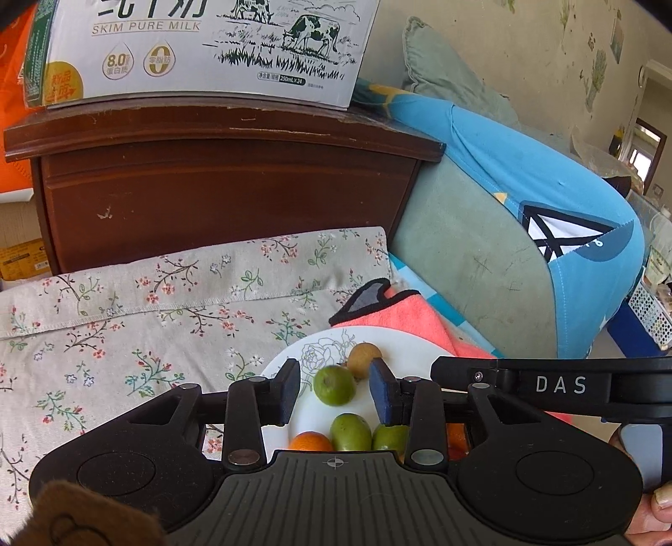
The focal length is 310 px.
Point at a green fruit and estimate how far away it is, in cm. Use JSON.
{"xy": [335, 385], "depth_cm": 21.0}
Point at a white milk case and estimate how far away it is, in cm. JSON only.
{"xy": [200, 45], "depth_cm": 20.4}
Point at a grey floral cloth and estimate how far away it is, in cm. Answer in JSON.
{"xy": [126, 311], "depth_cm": 23.6}
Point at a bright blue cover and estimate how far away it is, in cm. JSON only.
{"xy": [541, 177], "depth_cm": 27.3}
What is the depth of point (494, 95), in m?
0.751
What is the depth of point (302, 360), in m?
0.238
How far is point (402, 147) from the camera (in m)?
0.336
